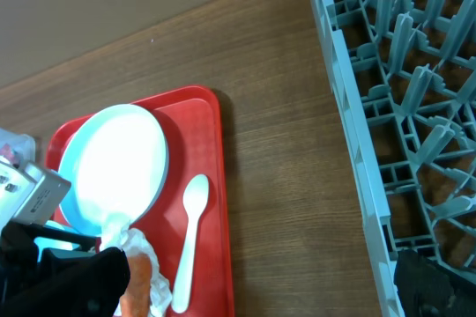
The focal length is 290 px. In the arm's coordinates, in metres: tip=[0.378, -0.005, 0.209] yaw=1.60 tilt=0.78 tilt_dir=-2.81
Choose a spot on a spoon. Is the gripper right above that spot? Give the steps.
Spoon: at (195, 198)
Where the gripper would land: (319, 252)
Offset right in the image ≈ -0.143 m
Offset up in the image ≈ 0.061 m
Image right, in the arm's axes = (cos(yaw), sin(yaw)) = (cos(1.60), sin(1.60)) = (-0.029, 1.000)
Image up, in the arm's axes = (-sin(yaw), cos(yaw)) = (-1.000, -0.029)
Move = offset right × image right + offset up × image up = -0.143 × (-0.029, 1.000) + 0.061 × (-1.000, -0.029) = (-0.057, -0.145) m
New position = tip + move = (0.378, -0.005) + (-0.057, -0.145) = (0.321, -0.150) m
Length of the move = √((-0.057)² + (-0.145)²) = 0.156 m
Lined up (within 0.02 m)? 0.156 ≥ 0.02, so no
